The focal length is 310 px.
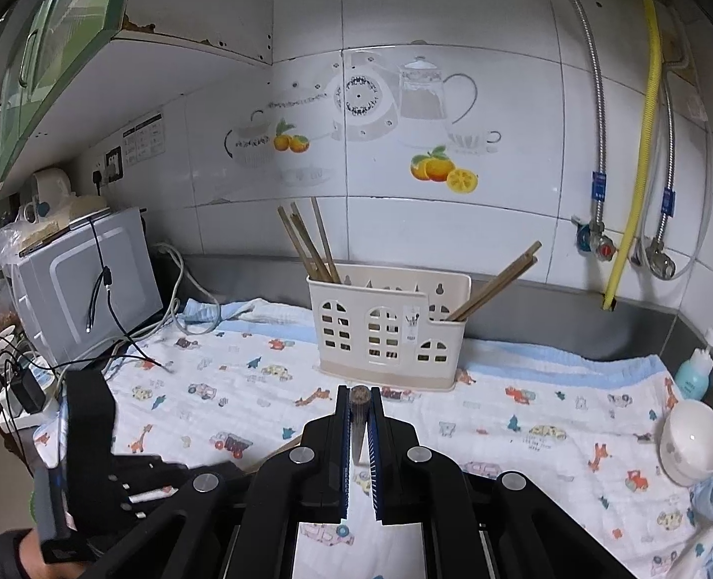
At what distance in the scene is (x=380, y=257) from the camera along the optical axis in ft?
1.635

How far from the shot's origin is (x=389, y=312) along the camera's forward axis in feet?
1.142

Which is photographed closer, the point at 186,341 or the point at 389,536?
the point at 389,536

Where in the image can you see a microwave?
(85, 288)

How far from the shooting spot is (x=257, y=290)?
562 mm

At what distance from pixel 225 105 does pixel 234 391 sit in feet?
1.607

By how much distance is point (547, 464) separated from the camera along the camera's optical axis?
0.827ft

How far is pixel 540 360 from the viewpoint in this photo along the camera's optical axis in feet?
1.384

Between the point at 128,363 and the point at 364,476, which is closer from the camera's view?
the point at 364,476

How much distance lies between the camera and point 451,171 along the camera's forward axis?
0.411 metres

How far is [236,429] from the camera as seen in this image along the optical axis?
1.065 ft

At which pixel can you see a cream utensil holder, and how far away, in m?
(388, 322), 0.354 m

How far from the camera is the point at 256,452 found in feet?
0.970

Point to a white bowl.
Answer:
(693, 449)

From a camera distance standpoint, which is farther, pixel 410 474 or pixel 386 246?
pixel 386 246

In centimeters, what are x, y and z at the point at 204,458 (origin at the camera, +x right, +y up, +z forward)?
(-17.3, -18.7, 27.9)

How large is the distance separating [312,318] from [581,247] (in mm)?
462

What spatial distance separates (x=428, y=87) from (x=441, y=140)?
8.6 cm

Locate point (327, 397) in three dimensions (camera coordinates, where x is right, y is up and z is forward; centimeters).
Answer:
(-3.7, -13.8, 37.8)

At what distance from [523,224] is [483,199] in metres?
0.073
